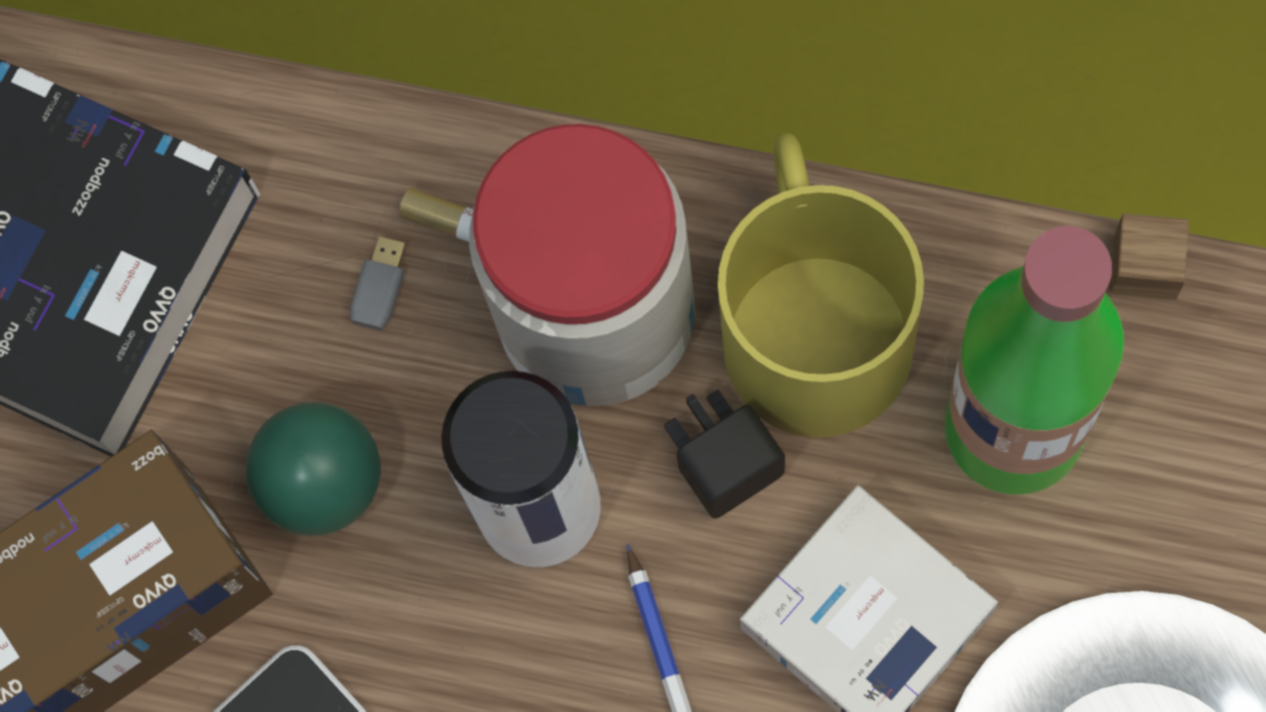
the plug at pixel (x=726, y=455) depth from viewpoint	44.6 in
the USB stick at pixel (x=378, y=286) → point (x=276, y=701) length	7.3 in
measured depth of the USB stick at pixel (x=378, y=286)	46.9 in
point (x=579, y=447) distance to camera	41.3 in
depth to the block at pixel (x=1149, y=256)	45.6 in
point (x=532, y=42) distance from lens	79.1 in
